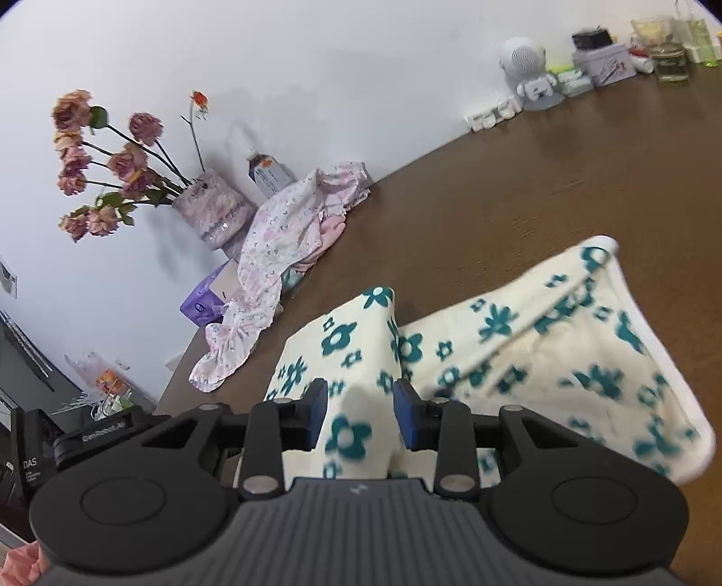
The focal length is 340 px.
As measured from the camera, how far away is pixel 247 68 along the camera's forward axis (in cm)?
52.0

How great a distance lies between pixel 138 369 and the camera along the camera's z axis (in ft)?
4.635

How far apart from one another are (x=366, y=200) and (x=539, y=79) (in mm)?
391

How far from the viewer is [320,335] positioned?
10.09 inches

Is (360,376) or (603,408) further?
(360,376)

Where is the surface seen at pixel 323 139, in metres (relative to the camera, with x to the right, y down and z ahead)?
(-0.073, -0.331, 0.612)

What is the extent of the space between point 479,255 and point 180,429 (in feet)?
0.904

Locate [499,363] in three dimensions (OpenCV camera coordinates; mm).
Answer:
(80, 34, 182)

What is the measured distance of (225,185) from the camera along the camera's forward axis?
2.121 feet

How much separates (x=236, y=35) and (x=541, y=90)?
57.3 centimetres

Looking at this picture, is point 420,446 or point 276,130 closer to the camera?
point 420,446

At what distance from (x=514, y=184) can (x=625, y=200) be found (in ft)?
0.462

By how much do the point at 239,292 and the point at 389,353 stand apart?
374mm

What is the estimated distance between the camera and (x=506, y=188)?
0.338 metres

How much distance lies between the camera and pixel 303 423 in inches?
3.61

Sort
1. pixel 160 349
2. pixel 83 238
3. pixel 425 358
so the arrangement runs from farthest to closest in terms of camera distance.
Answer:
pixel 160 349, pixel 83 238, pixel 425 358

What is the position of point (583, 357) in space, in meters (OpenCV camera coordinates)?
(0.125, 0.029, 0.158)

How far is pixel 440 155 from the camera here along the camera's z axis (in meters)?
0.536

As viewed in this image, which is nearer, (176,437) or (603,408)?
(176,437)

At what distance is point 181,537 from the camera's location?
3.7 cm

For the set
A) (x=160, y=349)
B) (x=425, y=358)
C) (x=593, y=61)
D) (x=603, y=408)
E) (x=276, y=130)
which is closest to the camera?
(x=603, y=408)

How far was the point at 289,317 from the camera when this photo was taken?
440 mm

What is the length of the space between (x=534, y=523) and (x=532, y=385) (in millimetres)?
135
